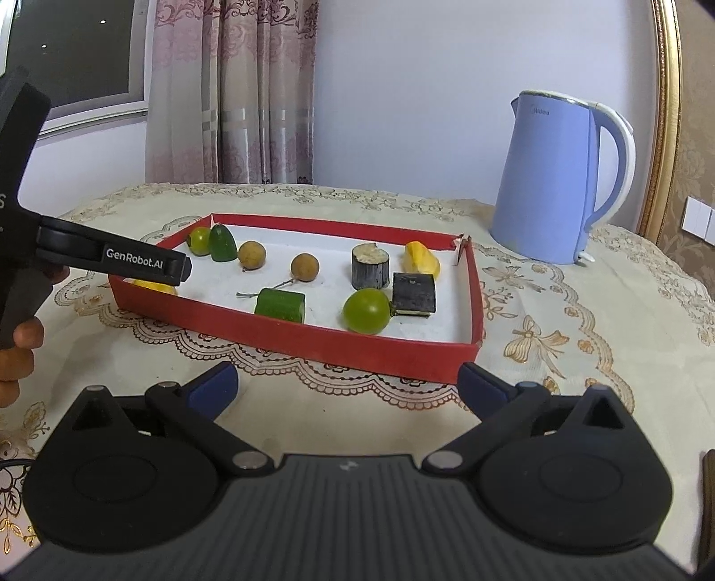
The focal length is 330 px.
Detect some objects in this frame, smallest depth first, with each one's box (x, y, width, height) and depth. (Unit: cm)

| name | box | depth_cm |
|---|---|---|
| red box | [109, 214, 374, 170] | 19.6 |
| green cucumber piece | [254, 288, 51, 35] | 23.2 |
| green tomato | [342, 287, 49, 48] | 24.0 |
| yellow pepper piece | [403, 241, 37, 39] | 31.9 |
| green cucumber piece | [209, 224, 28, 38] | 34.6 |
| green tomato | [186, 227, 24, 30] | 35.5 |
| blue electric kettle | [491, 91, 144, 173] | 38.4 |
| pink curtain | [147, 0, 172, 184] | 89.1 |

